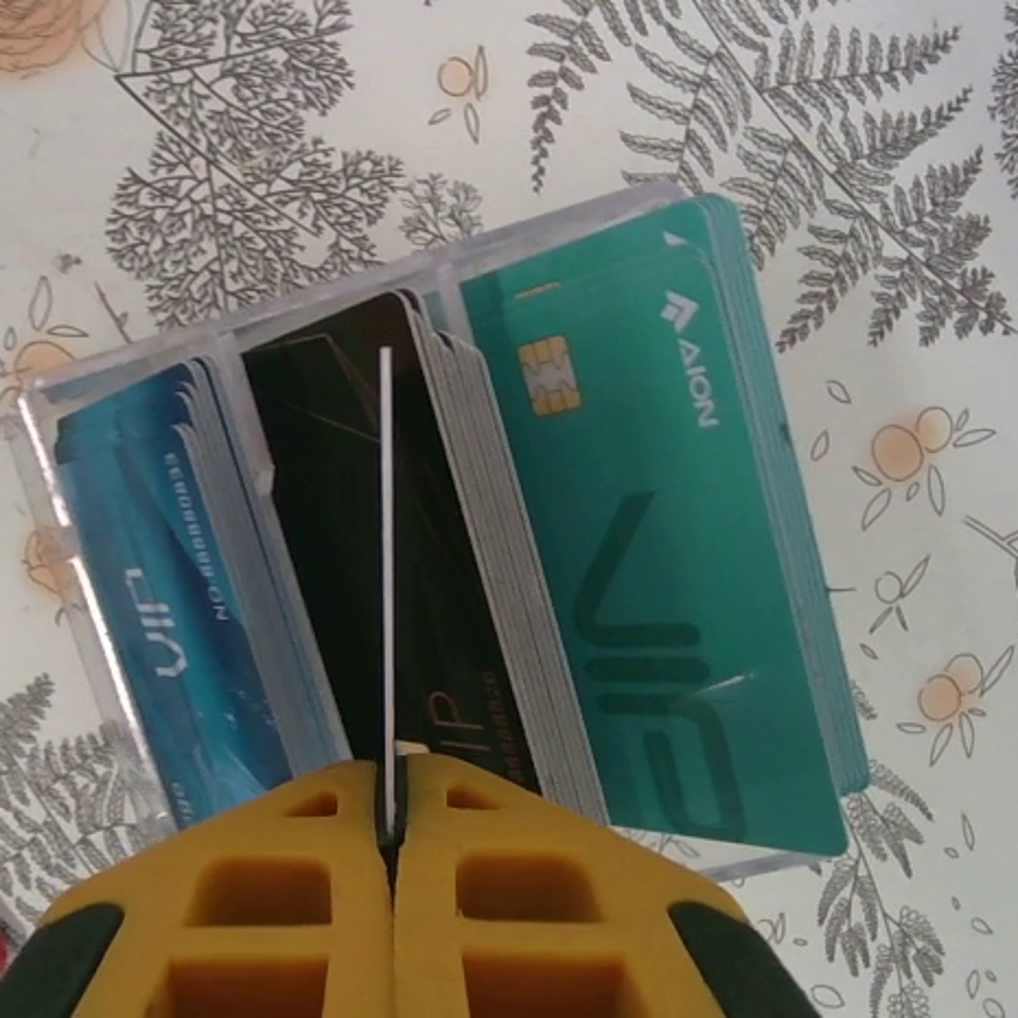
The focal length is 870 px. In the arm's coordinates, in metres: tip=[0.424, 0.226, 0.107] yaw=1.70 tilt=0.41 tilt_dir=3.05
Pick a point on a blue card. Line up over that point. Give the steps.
Blue card: at (178, 583)
Going straight down, the gripper lands at: (367, 697)
Gap right in the picture ~ -0.030 m
Gap up in the picture ~ 0.017 m
Picture right, in the arm's axes = (cos(yaw), sin(yaw)) = (cos(1.70), sin(1.70)) = (-0.129, 0.992)
Picture up, in the arm's axes = (-sin(yaw), cos(yaw)) = (-0.992, -0.129)
Move = gap right * picture right + gap up * picture up = -0.030 * (-0.129, 0.992) + 0.017 * (-0.992, -0.129) = (-0.013, -0.032) m
Target = tip + move = (0.424, 0.226) + (-0.013, -0.032) = (0.411, 0.194) m
Length of the move = sqrt((-0.013)**2 + (-0.032)**2) = 0.035 m
Lined up before moving (within 0.02 m)? 0.035 >= 0.02, so no
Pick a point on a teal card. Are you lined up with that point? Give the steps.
Teal card: at (671, 537)
Going straight down, the gripper lands at: (367, 697)
Gap right in the picture ~ 0.042 m
Gap up in the picture ~ 0.026 m
Picture right, in the arm's axes = (cos(yaw), sin(yaw)) = (cos(1.70), sin(1.70)) = (-0.129, 0.992)
Picture up, in the arm's axes = (-sin(yaw), cos(yaw)) = (-0.992, -0.129)
Move = gap right * picture right + gap up * picture up = 0.042 * (-0.129, 0.992) + 0.026 * (-0.992, -0.129) = (-0.031, 0.038) m
Target = tip + move = (0.424, 0.226) + (-0.031, 0.038) = (0.393, 0.264) m
Length of the move = sqrt((-0.031)**2 + 0.038**2) = 0.049 m
Lined up (within 0.02 m)? 0.049 >= 0.02, so no
